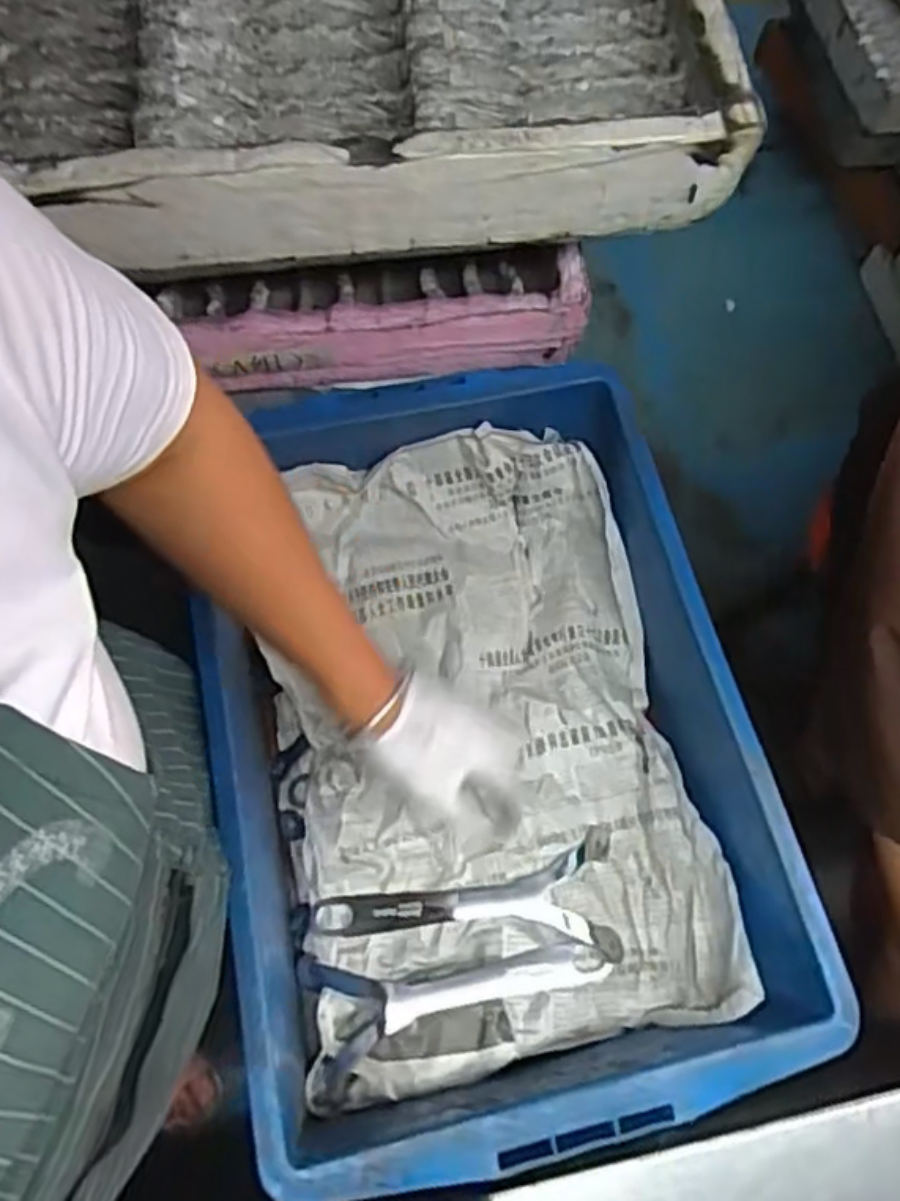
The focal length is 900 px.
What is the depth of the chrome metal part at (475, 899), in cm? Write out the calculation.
Edges: (306, 923), (604, 931)
Actual size ≈ 21.3 cm
Size in pixels = √((604 - 306)² + (931 - 923)²) = 298 px
Depth = focal length × actual size / size in pixels = 900 × 21.3 / 298 = 64.3 cm
